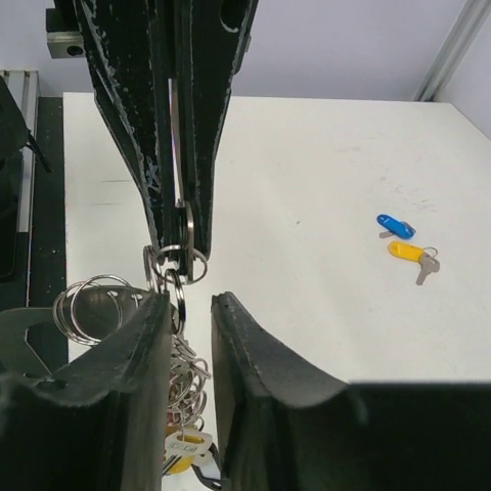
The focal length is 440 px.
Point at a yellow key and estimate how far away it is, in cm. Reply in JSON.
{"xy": [406, 251], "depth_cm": 52.8}
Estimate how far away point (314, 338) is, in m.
0.429
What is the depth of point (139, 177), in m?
0.142
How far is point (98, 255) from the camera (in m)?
0.464
